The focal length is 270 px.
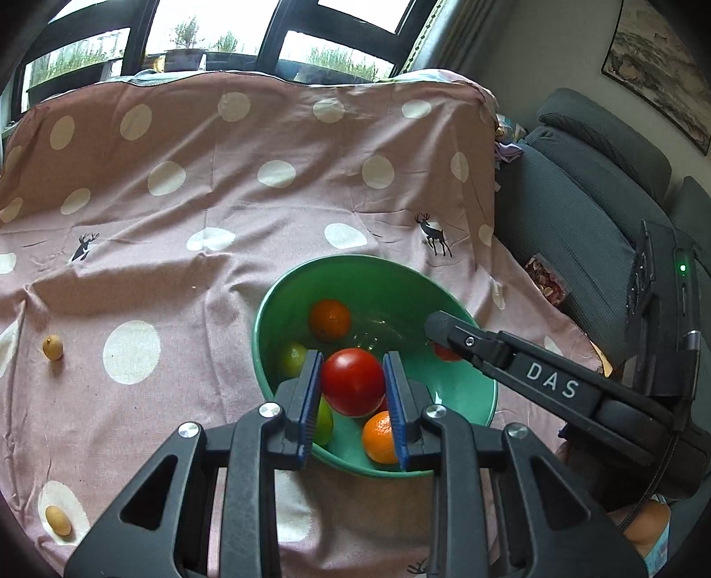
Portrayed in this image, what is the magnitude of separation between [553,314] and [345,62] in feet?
4.448

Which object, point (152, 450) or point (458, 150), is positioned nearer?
point (152, 450)

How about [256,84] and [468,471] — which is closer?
[468,471]

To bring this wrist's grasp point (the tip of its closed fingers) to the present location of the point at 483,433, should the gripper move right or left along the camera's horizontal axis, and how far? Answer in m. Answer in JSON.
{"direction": "right", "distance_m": 0.039}

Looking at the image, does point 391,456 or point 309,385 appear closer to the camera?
point 309,385

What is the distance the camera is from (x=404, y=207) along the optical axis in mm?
512

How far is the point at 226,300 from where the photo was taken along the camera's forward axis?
23.4 centimetres

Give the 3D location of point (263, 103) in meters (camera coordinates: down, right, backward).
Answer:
(-0.374, -0.186, -0.429)

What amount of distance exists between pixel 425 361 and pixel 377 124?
493mm

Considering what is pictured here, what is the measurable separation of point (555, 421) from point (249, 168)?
0.662 m

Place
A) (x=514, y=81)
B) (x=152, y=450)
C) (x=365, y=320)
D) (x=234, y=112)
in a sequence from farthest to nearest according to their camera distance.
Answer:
(x=514, y=81)
(x=234, y=112)
(x=365, y=320)
(x=152, y=450)

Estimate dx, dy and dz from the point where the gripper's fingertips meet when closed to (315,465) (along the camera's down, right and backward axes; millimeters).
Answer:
(104, -32, -53)

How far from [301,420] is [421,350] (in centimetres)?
23.4

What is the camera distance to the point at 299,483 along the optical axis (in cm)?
14.7

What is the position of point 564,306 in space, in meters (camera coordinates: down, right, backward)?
(0.036, 0.479, -0.495)

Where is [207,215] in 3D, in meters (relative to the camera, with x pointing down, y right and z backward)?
(-0.110, -0.218, -0.347)

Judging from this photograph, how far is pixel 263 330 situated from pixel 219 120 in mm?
442

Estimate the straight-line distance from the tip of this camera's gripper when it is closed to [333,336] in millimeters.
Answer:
133

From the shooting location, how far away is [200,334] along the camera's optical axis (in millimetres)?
223

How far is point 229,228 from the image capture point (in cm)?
34.8

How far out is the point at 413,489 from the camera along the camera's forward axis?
18.7 centimetres

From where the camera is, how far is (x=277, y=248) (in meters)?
0.351

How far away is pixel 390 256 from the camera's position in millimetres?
427

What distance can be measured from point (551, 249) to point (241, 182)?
0.686 m

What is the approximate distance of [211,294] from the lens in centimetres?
24.3

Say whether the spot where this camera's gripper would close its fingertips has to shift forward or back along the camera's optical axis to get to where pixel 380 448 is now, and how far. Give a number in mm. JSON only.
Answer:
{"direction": "forward", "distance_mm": 53}

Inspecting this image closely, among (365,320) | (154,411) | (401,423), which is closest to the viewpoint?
(401,423)
